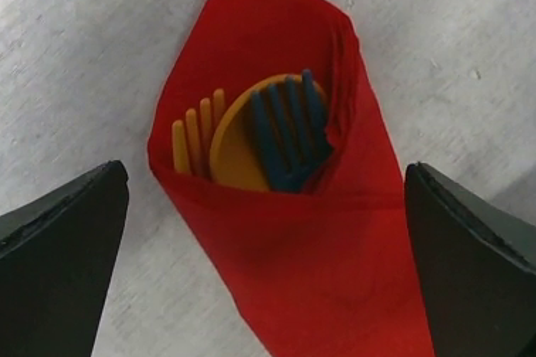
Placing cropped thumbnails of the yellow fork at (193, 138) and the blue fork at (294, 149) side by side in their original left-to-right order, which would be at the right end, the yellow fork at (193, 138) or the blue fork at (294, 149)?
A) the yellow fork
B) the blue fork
B
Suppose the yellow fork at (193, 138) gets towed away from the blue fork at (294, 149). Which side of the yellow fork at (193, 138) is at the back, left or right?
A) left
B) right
B
